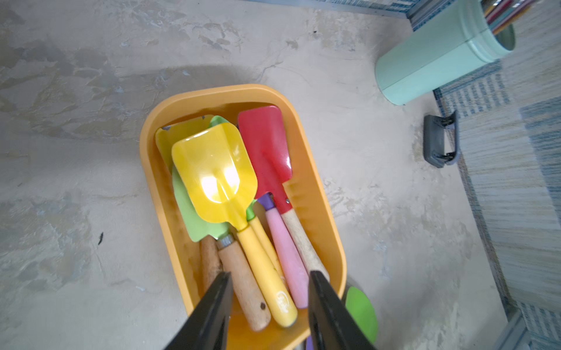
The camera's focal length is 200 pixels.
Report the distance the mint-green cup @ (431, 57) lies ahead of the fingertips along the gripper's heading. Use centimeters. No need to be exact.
29 centimeters or so.
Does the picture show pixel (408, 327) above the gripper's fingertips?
No.
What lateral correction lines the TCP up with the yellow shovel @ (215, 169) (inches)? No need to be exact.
Estimate: 2 inches left.
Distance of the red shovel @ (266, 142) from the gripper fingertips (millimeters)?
159 millimeters in a straight line.
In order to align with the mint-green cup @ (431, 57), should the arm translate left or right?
From what I can see, right.
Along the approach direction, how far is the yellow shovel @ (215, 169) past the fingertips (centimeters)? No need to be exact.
The yellow shovel @ (215, 169): 11 centimeters.
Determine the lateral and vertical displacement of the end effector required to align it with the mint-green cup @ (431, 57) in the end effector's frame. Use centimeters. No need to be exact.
Go 26 centimeters right and 10 centimeters up.
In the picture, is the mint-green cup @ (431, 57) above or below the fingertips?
In the picture, the mint-green cup @ (431, 57) is above the fingertips.
